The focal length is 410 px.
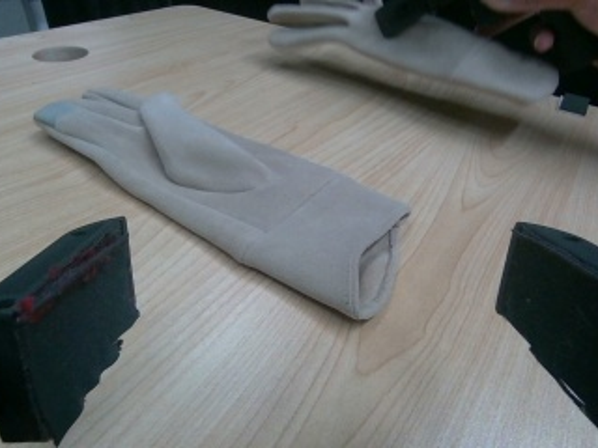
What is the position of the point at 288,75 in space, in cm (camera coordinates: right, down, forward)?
(-1.0, -13.9, 37.9)

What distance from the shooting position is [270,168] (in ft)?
0.75

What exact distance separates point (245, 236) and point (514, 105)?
29.7 centimetres

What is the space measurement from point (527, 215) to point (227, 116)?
20.8cm

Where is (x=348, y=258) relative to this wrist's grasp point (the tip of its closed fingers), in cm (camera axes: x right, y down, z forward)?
(1.7, 0.7, 6.2)

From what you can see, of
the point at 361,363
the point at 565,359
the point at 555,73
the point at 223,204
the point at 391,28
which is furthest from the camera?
the point at 391,28

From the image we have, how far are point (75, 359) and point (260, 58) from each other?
390 mm

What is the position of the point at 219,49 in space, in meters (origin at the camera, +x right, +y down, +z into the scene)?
(-0.084, -0.185, 0.424)

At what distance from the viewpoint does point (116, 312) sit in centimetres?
7.9

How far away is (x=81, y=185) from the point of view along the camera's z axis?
0.718 ft

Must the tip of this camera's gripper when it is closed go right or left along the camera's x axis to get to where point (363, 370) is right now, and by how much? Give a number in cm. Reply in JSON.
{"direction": "right", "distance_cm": 1.9}

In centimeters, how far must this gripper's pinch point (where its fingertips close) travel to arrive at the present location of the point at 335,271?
5.9

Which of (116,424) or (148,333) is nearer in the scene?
(116,424)

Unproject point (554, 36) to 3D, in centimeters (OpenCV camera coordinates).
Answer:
(17.3, -12.8, 28.3)

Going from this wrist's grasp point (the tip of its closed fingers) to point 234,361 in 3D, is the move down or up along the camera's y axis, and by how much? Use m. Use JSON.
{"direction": "down", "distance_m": 0.042}

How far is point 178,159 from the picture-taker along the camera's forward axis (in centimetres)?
22.3

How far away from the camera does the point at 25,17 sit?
138.0 cm

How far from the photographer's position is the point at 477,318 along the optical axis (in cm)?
17.2

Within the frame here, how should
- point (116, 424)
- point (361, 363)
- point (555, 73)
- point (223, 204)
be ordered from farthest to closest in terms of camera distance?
point (555, 73) → point (223, 204) → point (361, 363) → point (116, 424)

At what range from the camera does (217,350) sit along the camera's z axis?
148 millimetres

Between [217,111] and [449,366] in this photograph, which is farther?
[217,111]

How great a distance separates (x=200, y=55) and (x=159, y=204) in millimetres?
257

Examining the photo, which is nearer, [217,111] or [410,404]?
[410,404]

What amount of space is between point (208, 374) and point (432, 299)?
9.9 cm

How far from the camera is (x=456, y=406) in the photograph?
0.14 metres

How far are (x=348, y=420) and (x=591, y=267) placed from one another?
0.294 ft

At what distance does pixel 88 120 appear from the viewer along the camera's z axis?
0.798ft
